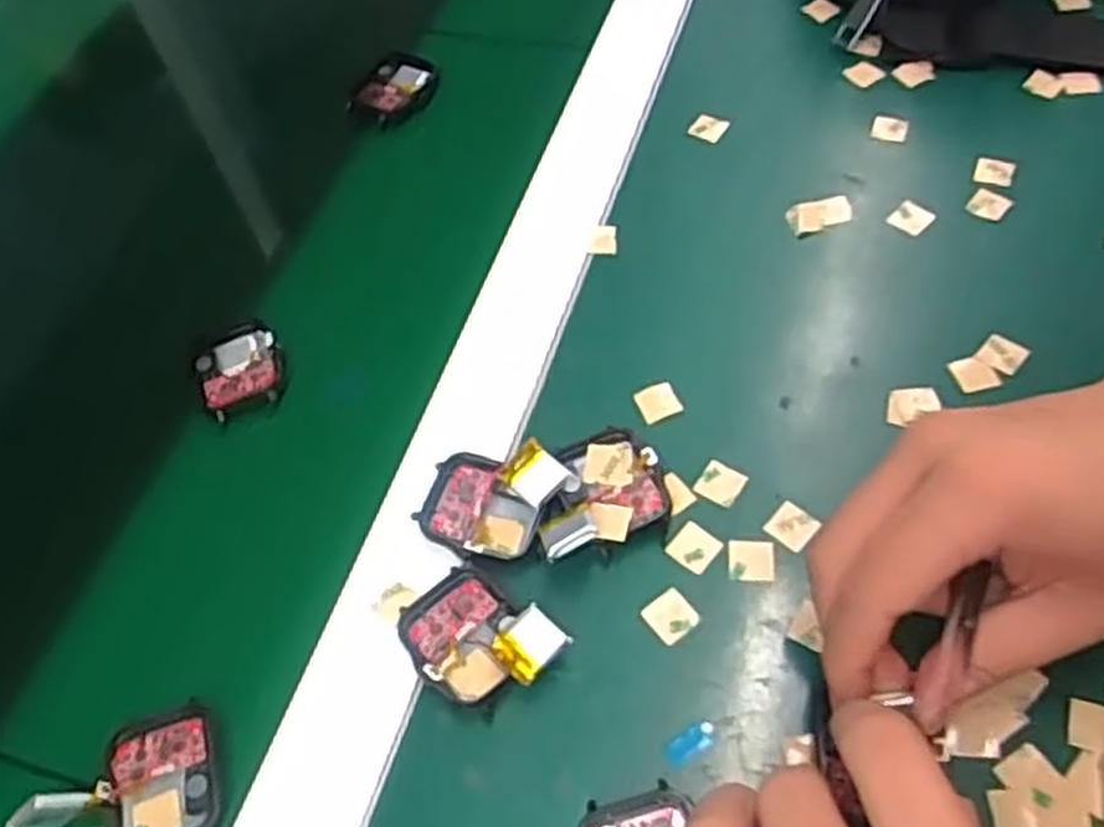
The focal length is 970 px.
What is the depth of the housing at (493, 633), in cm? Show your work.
Endpoints: (429, 590), (530, 685)
Physical size ≈ 4.6 cm
Size in pixels = √((530 - 429)² + (685 - 590)²) = 139 px
Depth = focal length · physical size / size in pixels = 970 · 4.6 / 139 = 32.1 cm
